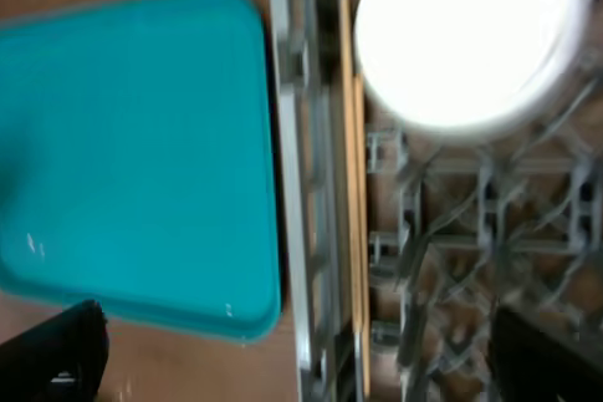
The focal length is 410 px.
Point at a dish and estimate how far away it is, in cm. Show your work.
Position in the image: (469, 35)
Edge pixels: (356, 47), (578, 47)
Size in the image = 578 - 356 = 222 px
Actual size ~ 9.6 cm
Distance from the camera = focal length * actual size / size in the image = 410 * 9.6 / 222 = 17.7 cm
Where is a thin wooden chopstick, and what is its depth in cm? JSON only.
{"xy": [352, 178], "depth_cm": 28.0}
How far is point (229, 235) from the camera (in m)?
0.362
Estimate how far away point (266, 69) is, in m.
0.320
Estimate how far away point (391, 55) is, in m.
0.195
